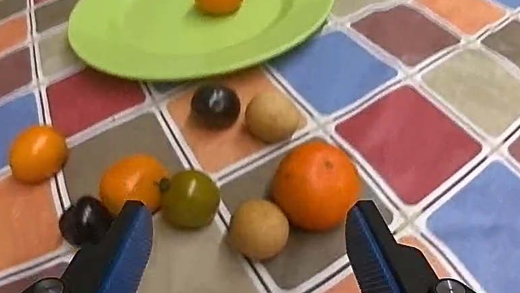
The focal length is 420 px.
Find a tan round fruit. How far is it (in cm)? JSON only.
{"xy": [258, 227], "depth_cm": 17.2}
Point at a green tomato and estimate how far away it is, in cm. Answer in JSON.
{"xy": [189, 200], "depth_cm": 18.5}
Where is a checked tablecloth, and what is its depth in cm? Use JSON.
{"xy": [479, 131], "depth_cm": 22.3}
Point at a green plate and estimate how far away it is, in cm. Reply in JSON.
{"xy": [135, 36], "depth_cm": 32.0}
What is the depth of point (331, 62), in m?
0.28
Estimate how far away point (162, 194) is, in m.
0.19
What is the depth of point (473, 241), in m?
0.17
